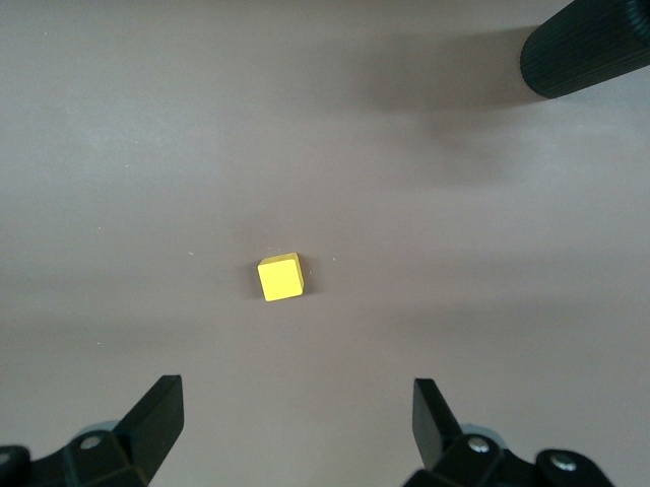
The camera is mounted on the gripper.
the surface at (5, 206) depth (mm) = 536
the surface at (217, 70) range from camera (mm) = 511
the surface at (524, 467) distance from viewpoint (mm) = 103
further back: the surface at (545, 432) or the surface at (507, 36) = surface at (545, 432)
